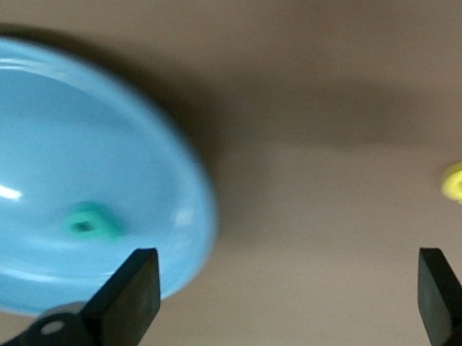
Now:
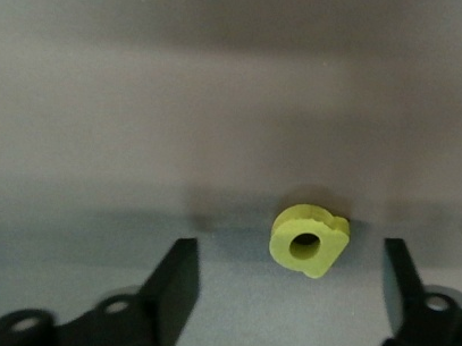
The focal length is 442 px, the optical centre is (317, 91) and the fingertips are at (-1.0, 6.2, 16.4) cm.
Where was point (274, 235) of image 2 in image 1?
[447, 179]
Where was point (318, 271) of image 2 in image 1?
out of view
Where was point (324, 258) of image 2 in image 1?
out of view
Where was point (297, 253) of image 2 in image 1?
[460, 188]
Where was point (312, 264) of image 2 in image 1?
out of view
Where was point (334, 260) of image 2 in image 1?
out of view
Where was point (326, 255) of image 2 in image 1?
out of view
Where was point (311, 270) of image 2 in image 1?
out of view
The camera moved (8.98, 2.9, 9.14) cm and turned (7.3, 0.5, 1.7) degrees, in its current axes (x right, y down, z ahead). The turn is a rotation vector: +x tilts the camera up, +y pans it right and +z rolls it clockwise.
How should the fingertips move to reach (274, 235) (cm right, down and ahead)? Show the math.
Match in image 1: (447, 179)
Lens distortion: small
Without the rotation = (447, 179) rotated by (-7.3, -0.5, -1.7) degrees = (451, 235)
Parallax in x = 451 - 274 = 177 px
Pixels from centre = 451 - 317 = 134 px
Depth = (focal length * move right - pixels from centre * move ahead) / parallax = (442 * 8.98 - 134 * 9.14) / 177 = (3969.16 - 1224.76) / 177 = 2744.4 / 177 = 15.5 cm
Right of the camera = (x - centre x) * depth / focal length = (274 - 317) * 15.5 / 442 = -1.5 cm
Down from the camera = (y - centre y) * depth / focal length = (235 - 91) * 15.5 / 442 = 5.0 cm
Offset = (right, down, depth) - fingertips = (-1.5, 5.0, 15.5) - (-1.0, 6.2, 16.4) = (-0.5, -1.2, -0.9) cm
If I closed now, would that point be between the fingertips? maybe
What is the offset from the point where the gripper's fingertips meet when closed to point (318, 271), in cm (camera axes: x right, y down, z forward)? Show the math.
Match in image 1: out of view, so can't triangulate
Depth ≈ 15.7 cm
Right of the camera = (x - centre x) * depth / focal length = (318 - 317) * 15.7 / 442 = 0.0 cm
Down from the camera = (y - centre y) * depth / focal length = (271 - 91) * 15.7 / 442 = 6.4 cm
Offset = (right, down, depth) - fingertips = (0.0, 6.4, 15.7) - (-1.0, 6.2, 16.4) = (1.0, 0.2, -0.7) cm
If I closed now, would that point be between the fingertips? yes
